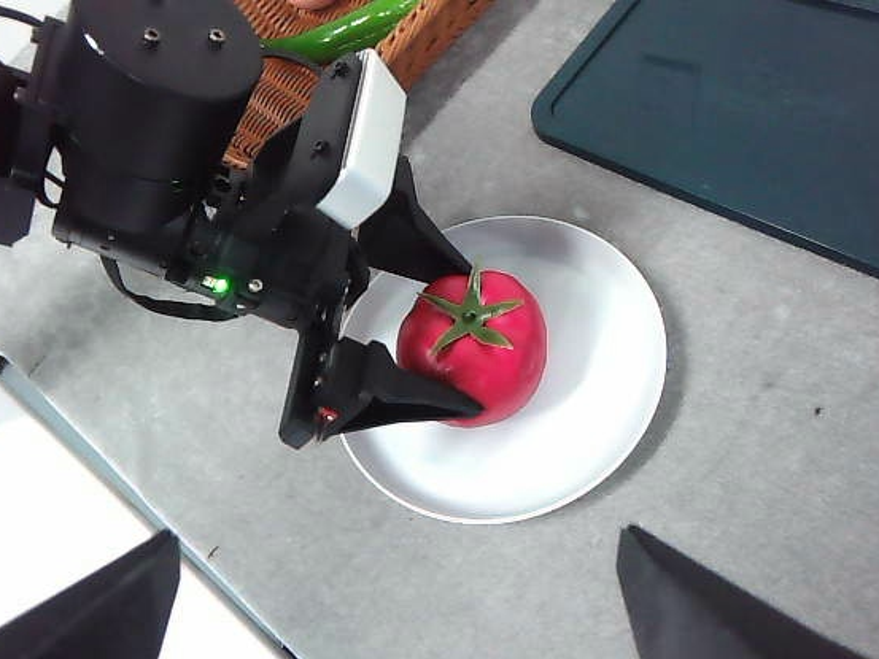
In camera coordinates, the white-and-grey box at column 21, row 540 has a depth of 46.9 centimeters.
To line up on the top barrel, the camera view shows the gripper should go up.
The depth of the top barrel is 21.0 centimeters.
The top barrel is positioned to the gripper's left.
Horizontally, the white-and-grey box is offset from the gripper to the left.
